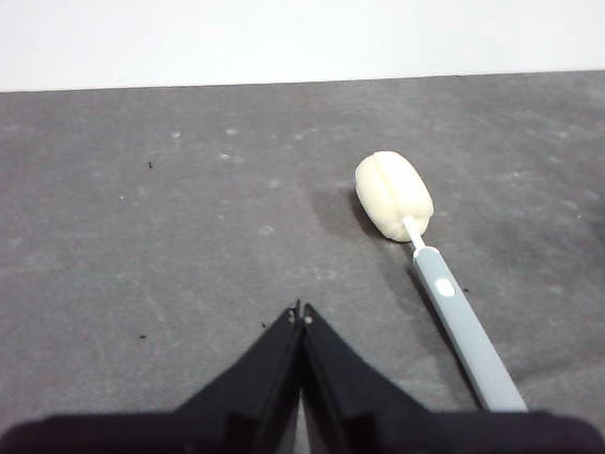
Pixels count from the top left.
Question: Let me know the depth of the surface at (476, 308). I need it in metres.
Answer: 0.325

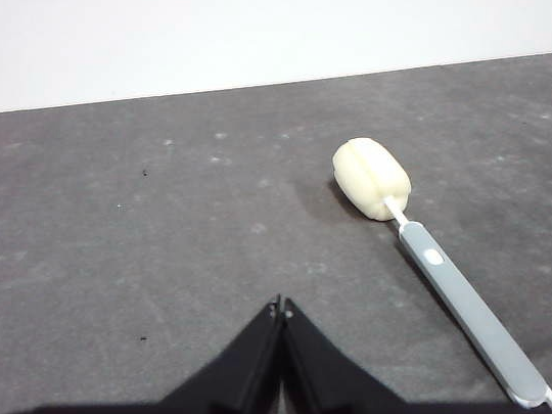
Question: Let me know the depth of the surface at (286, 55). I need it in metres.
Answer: 0.748

